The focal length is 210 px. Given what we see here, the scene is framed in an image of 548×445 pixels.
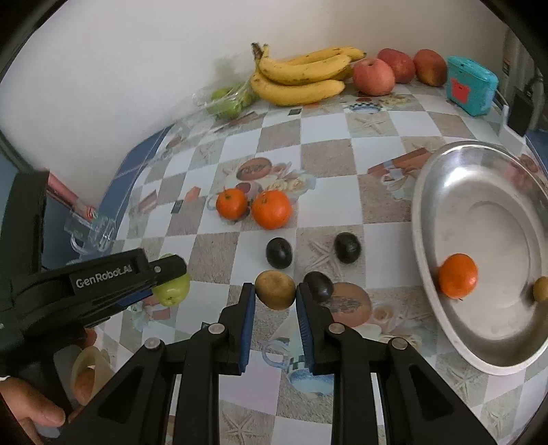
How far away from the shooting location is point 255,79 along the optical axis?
312 millimetres

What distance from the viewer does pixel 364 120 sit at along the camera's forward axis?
0.244 meters

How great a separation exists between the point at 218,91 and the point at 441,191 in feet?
1.606

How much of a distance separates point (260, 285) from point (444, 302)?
0.147 metres

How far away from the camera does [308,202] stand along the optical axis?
0.222 m

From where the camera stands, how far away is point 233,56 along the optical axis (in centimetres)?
34.2

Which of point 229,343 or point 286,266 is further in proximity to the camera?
point 286,266

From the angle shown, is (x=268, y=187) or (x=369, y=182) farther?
(x=268, y=187)

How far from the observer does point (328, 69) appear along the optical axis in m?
0.253

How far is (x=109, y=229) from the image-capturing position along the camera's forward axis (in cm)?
37.3

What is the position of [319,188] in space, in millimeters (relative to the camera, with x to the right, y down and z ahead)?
(51, -52, 225)

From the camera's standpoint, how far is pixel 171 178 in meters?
0.349

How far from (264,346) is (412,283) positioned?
14.2 centimetres

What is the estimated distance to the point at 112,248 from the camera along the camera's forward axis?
1.148 ft

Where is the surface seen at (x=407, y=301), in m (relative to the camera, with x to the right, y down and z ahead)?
(0.113, 0.055, 0.144)

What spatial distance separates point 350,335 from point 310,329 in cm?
1.6

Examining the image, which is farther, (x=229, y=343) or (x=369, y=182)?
(x=369, y=182)

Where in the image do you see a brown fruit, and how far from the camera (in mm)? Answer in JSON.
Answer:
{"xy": [276, 289], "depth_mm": 120}
